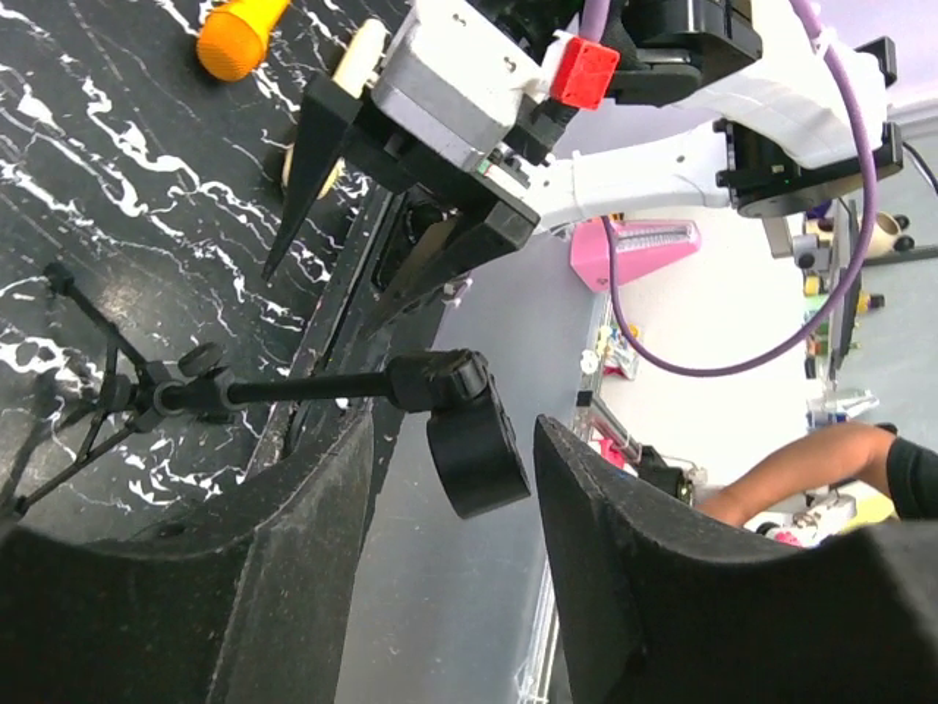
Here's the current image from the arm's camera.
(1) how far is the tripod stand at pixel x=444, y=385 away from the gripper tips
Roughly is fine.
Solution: 18 mm
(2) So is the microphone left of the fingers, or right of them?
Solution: left
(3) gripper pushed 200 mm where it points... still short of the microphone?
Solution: yes
